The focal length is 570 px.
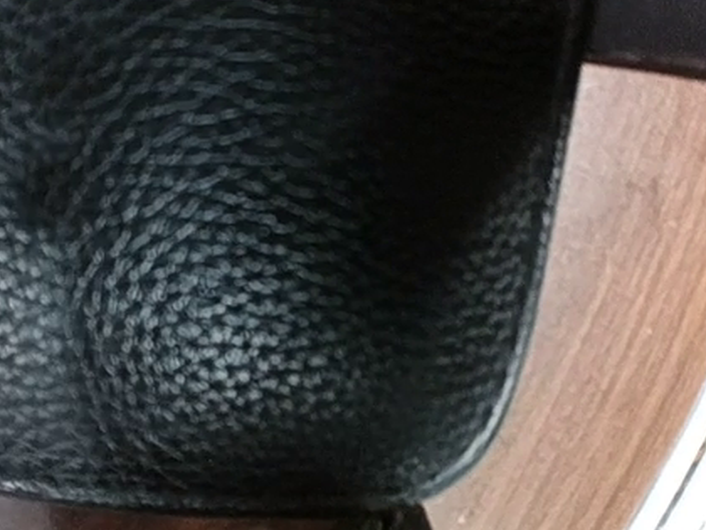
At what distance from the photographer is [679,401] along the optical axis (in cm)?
13.5

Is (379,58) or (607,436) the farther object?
(607,436)

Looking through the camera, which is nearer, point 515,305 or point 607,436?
point 515,305

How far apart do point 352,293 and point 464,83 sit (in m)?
0.027

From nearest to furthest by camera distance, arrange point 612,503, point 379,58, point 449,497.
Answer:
point 379,58
point 449,497
point 612,503

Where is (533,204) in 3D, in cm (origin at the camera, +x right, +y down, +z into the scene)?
(2.3, -0.7, 6.8)

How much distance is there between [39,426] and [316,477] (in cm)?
3.2

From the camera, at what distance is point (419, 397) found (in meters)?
0.065

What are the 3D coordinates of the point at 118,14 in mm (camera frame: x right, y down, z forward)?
(-23, -23, 47)

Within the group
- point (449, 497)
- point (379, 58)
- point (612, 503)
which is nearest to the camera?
point (379, 58)

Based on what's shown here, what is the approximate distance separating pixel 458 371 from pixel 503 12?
44 millimetres

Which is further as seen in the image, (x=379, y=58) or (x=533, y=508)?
(x=533, y=508)

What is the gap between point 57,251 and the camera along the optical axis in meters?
0.049

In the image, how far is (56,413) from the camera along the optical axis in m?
0.052

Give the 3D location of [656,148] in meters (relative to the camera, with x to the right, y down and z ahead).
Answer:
(0.071, -0.027, 0.118)

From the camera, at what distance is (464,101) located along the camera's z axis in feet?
0.207

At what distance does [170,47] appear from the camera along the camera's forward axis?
0.050 meters

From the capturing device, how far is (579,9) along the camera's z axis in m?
0.065

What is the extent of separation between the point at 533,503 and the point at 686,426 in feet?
0.193

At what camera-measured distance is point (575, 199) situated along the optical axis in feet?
0.359

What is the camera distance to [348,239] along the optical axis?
0.061 meters

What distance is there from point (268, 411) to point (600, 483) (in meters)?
0.106
